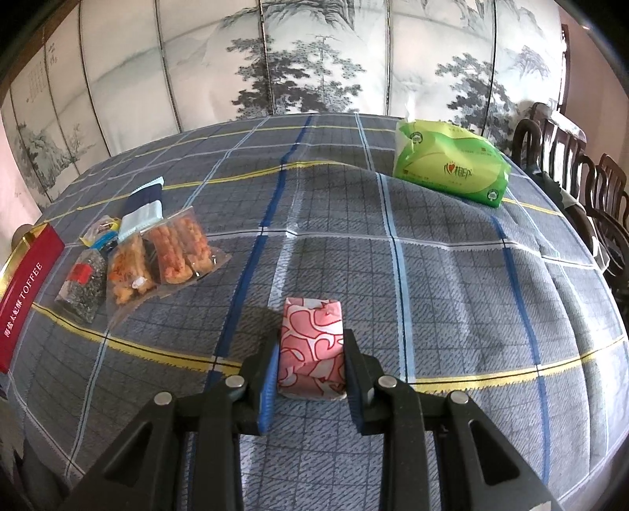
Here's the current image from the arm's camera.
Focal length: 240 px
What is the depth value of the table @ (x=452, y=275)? Approximately 15.2 centimeters.
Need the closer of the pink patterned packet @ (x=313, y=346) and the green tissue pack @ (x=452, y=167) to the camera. The pink patterned packet, it seems.
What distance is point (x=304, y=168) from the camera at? The camera is 24.6 centimeters from point (x=304, y=168).
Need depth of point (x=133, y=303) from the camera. About 14.5 centimeters from the camera.
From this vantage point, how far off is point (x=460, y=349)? Somewhere near 11.8 centimeters.
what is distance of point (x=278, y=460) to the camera Its depth is about 8.7 centimeters.
